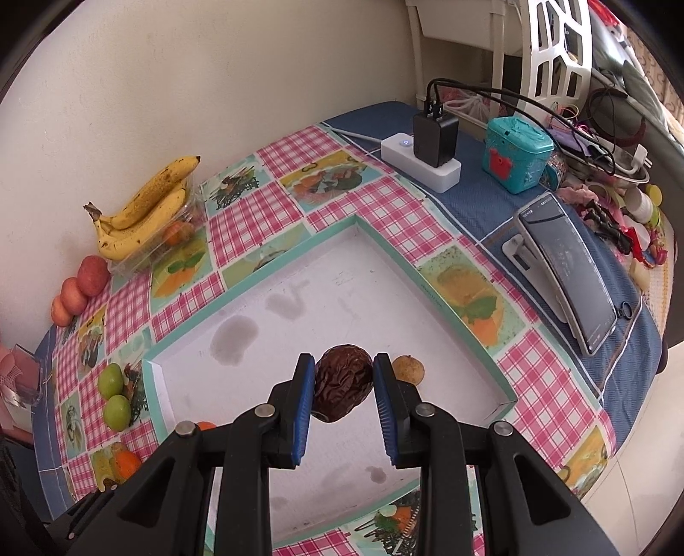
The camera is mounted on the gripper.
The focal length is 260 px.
The offset in depth of the spot at pixel 137,203 relative to the spot at pixel 505,341 is 3.4 in.
The direct distance between the spot at pixel 137,203 and the spot at pixel 246,326 works out to 10.6 in.
The distance from the camera to the spot at pixel 438,147 comes out to 9.9 in.
The spot at pixel 415,111 has a depth from the camera of 16.5 in.
Comparing the spot at pixel 246,326 and the spot at pixel 319,165, the smaller distance from the camera belongs to the spot at pixel 246,326.
